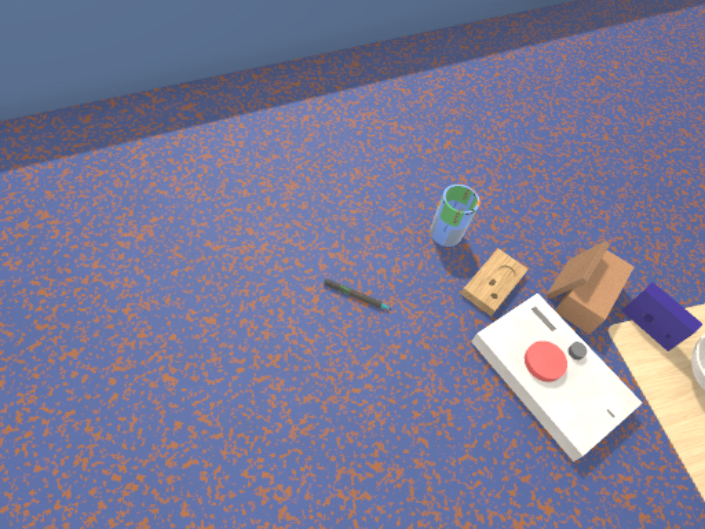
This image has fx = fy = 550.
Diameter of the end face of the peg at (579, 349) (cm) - 2 centimetres
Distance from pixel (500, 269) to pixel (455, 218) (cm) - 11 centimetres
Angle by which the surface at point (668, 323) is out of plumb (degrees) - 0°
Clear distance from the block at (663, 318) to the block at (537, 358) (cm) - 11 centimetres
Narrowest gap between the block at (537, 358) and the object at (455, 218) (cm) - 13 centimetres
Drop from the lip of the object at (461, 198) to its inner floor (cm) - 8 centimetres
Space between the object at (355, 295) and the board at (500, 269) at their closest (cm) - 11 centimetres
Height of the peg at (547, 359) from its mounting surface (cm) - 1 centimetre
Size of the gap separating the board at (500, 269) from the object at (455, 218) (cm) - 5 centimetres
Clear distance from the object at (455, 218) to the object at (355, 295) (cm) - 14 centimetres
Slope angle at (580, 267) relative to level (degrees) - 72°
